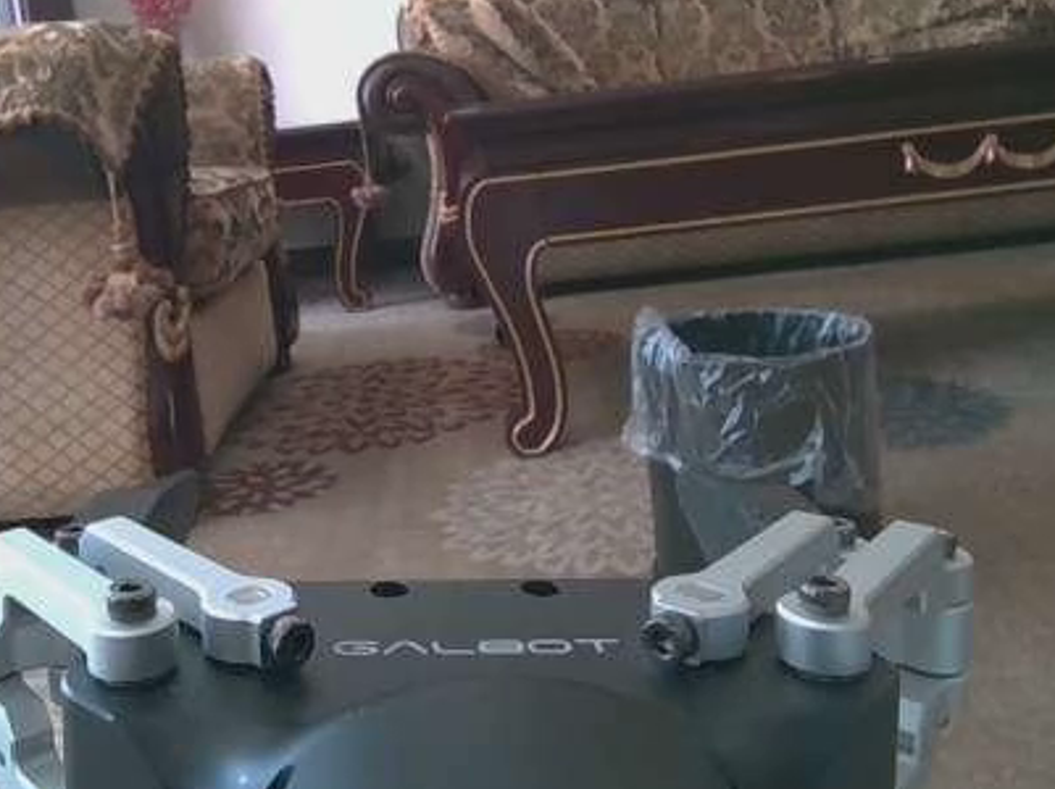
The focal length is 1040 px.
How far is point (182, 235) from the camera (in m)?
1.468
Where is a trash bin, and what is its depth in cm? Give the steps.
Position in the image: (756, 408)
Edges: (627, 444), (877, 431)
Size in the image = √((877 − 627)² + (444 − 431)²) = 250 px
Actual size ≈ 22.4 cm
Distance from the camera = focal length × actual size ÷ size in the image = 1040 × 22.4 ÷ 250 = 93.2 cm
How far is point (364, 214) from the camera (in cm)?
275.7
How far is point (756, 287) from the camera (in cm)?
247.7
